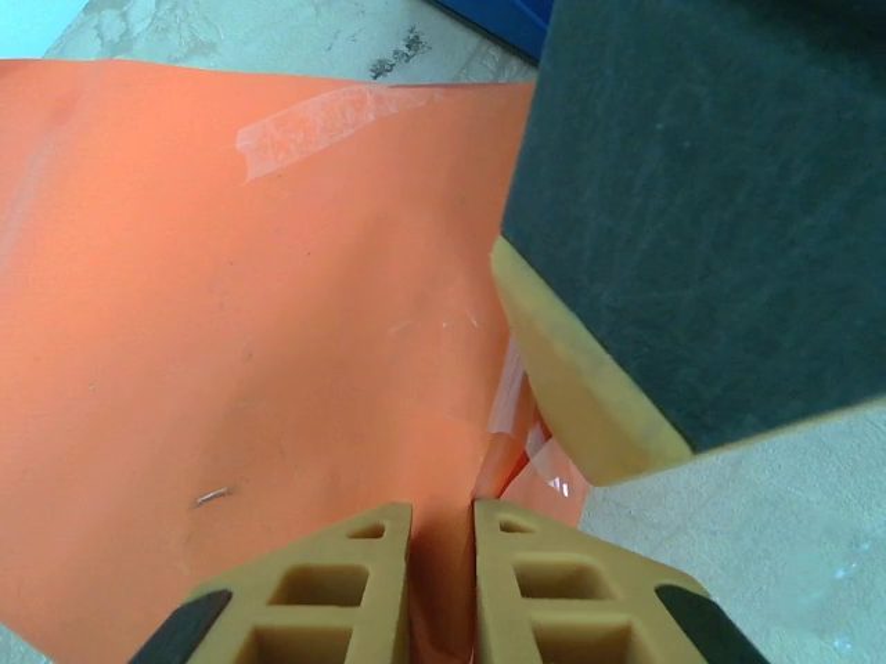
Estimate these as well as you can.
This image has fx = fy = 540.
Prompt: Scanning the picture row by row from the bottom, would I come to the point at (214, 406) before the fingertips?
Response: no

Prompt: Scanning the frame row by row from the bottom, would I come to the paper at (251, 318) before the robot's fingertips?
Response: no

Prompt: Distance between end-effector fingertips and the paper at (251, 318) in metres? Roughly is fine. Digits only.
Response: 0.08

